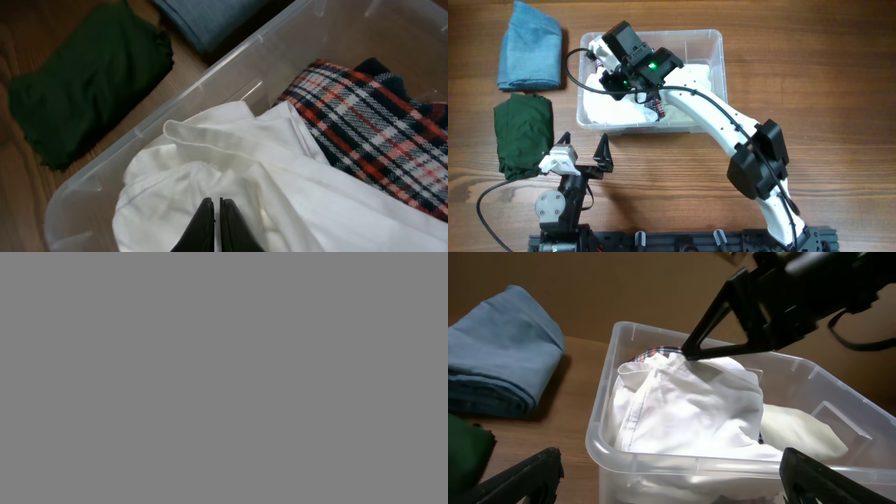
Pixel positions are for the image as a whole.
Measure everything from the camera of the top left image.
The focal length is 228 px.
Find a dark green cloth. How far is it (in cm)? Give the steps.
Position in the image: (83, 91)
Endpoints: (24, 137), (153, 25)
Size in pixels = sqrt((153 - 24)**2 + (137 - 25)**2) = 171 px
Physical size ~ 22.9 cm
Distance = focal length * physical size / size in pixels = 228 * 22.9 / 171 = 30.5 cm
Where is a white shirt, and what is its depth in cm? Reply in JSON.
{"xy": [209, 174], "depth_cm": 15.4}
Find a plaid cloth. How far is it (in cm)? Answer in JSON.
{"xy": [370, 133], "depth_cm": 14.1}
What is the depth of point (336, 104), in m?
0.15
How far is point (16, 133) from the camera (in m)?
0.34
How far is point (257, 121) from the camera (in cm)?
16.4
